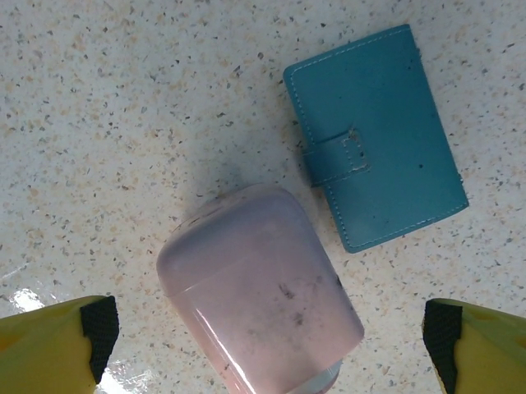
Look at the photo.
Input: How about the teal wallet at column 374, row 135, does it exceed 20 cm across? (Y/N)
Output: N
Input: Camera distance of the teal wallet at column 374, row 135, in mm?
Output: Around 164 mm
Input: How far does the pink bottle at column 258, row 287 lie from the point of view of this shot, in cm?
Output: Around 9.9 cm
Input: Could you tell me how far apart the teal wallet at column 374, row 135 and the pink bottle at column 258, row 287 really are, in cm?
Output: Around 10.6 cm
